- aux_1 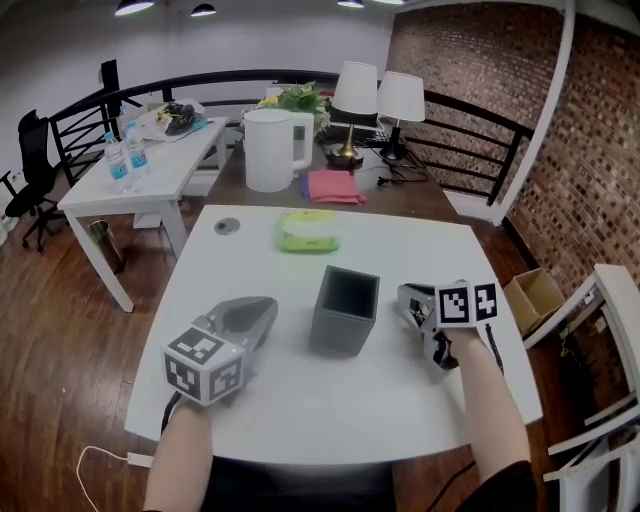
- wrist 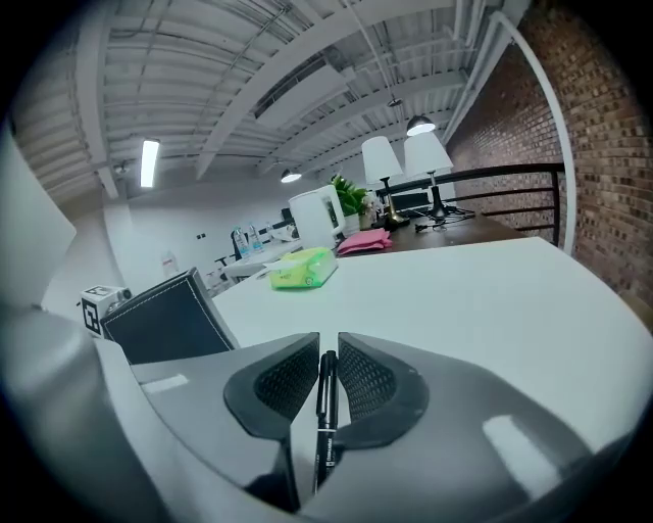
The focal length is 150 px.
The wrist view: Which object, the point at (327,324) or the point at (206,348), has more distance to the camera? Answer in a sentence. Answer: My answer is the point at (327,324).
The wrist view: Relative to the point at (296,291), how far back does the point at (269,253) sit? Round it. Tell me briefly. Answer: Approximately 60 centimetres.
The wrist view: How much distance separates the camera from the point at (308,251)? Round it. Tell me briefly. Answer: Somewhere near 35 centimetres.
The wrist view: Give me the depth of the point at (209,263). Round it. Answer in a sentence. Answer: It's 305 centimetres away.
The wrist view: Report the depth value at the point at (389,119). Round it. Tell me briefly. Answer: Around 336 centimetres.
